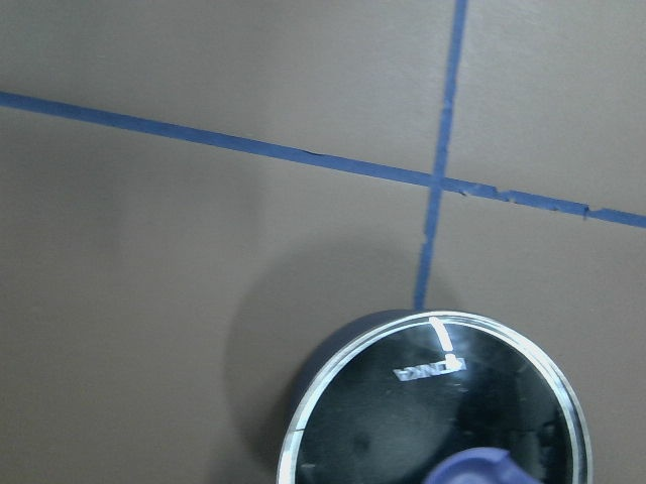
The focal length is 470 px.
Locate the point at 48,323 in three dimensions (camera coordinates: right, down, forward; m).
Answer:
(-0.186, 0.053, 0.318)

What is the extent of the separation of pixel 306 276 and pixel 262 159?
9.2cm

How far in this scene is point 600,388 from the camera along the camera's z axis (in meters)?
0.369

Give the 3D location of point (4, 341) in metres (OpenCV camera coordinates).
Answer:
(-0.214, 0.065, 0.314)

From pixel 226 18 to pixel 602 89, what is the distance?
11.99 inches

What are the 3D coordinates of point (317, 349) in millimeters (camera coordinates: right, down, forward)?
(-4, 76, 341)

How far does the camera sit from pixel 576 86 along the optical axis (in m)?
0.380

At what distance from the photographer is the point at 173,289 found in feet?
1.084

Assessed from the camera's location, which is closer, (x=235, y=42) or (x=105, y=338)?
(x=105, y=338)

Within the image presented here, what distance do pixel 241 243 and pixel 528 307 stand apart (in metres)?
0.225

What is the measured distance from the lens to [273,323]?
33.9cm

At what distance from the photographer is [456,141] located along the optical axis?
0.365 metres

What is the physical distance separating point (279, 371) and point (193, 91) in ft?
0.695

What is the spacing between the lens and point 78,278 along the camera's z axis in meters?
0.322

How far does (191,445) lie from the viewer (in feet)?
1.068

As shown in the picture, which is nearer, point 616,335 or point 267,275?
point 267,275

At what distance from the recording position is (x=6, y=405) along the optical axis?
31.1 centimetres

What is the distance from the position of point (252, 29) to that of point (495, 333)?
10.81 inches

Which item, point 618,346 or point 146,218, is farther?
point 618,346

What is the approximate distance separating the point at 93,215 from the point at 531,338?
1.103 ft

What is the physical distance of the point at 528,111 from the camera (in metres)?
0.374
